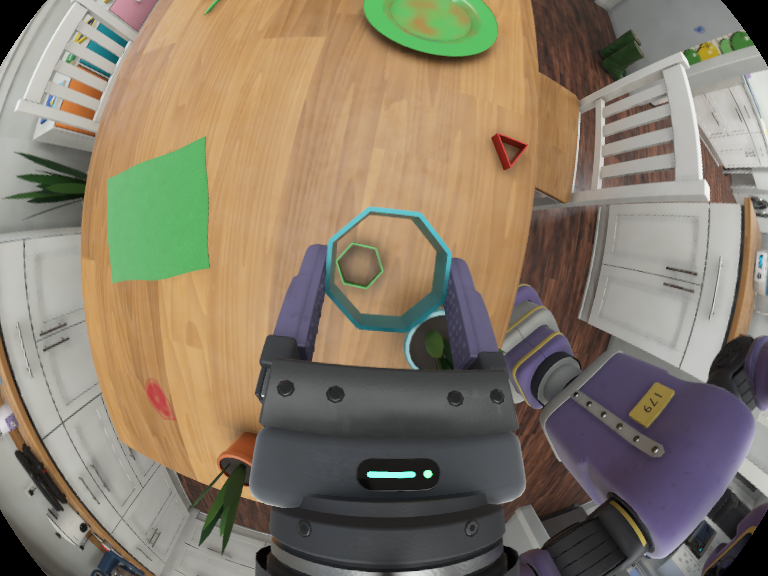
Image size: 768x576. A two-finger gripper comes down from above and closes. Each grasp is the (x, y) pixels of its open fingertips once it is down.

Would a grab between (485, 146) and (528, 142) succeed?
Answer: Yes

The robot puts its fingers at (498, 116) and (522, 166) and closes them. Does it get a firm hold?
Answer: No

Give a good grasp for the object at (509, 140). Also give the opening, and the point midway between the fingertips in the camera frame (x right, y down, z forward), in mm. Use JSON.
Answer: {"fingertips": [[490, 129], [515, 171]], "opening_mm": 70, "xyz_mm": [169, -195, 317]}

